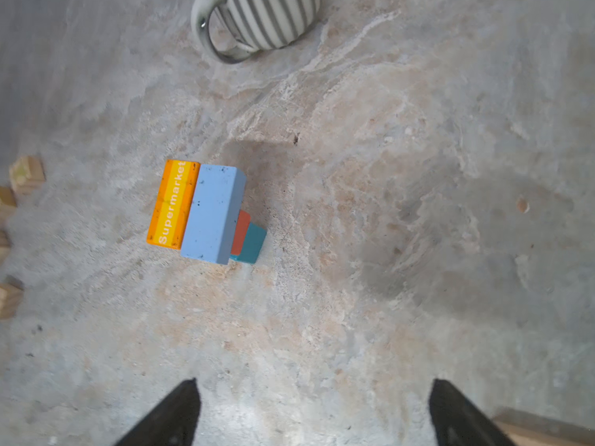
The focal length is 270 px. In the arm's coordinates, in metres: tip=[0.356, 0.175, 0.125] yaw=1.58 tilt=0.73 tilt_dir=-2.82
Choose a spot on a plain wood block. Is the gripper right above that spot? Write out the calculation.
Plain wood block: at (541, 440)
Where the gripper would land: (348, 349)
Offset right in the picture ≈ 0.112 m
Offset up in the picture ≈ -0.042 m
Picture right, in the arm's axes = (cos(yaw), sin(yaw)) = (cos(1.58), sin(1.58)) = (-0.009, 1.000)
Picture up, in the arm's axes = (-sin(yaw), cos(yaw)) = (-1.000, -0.009)
Move = offset right * picture right + offset up * picture up = 0.112 * (-0.009, 1.000) + (-0.042) * (-1.000, -0.009) = (0.041, 0.112) m
Target = tip + move = (0.356, 0.175) + (0.041, 0.112) = (0.397, 0.287) m
Distance to move = sqrt(0.041^2 + 0.112^2) = 0.119 m
Lined up (within 0.02 m)? 0.119 >= 0.02, so no
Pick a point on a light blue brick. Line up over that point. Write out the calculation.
Light blue brick: at (213, 214)
Where the gripper would land: (348, 349)
Offset right in the picture ≈ -0.076 m
Offset up in the picture ≈ 0.085 m
Picture right, in the arm's axes = (cos(yaw), sin(yaw)) = (cos(1.58), sin(1.58)) = (-0.009, 1.000)
Picture up, in the arm's axes = (-sin(yaw), cos(yaw)) = (-1.000, -0.009)
Move = offset right * picture right + offset up * picture up = -0.076 * (-0.009, 1.000) + 0.085 * (-1.000, -0.009) = (-0.084, -0.077) m
Target = tip + move = (0.356, 0.175) + (-0.084, -0.077) = (0.272, 0.098) m
Distance to move = sqrt((-0.084)^2 + (-0.077)^2) = 0.114 m
Lined up to begin with (within 0.02 m)? 0.114 >= 0.02, so no
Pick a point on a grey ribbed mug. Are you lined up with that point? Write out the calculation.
Grey ribbed mug: at (267, 17)
Where the gripper would land: (348, 349)
Offset right in the picture ≈ -0.047 m
Offset up in the picture ≈ 0.233 m
Picture right, in the arm's axes = (cos(yaw), sin(yaw)) = (cos(1.58), sin(1.58)) = (-0.009, 1.000)
Picture up, in the arm's axes = (-sin(yaw), cos(yaw)) = (-1.000, -0.009)
Move = offset right * picture right + offset up * picture up = -0.047 * (-0.009, 1.000) + 0.233 * (-1.000, -0.009) = (-0.233, -0.049) m
Target = tip + move = (0.356, 0.175) + (-0.233, -0.049) = (0.123, 0.126) m
Distance to move = sqrt((-0.233)^2 + (-0.049)^2) = 0.238 m
Lined up (within 0.02 m)? 0.238 >= 0.02, so no
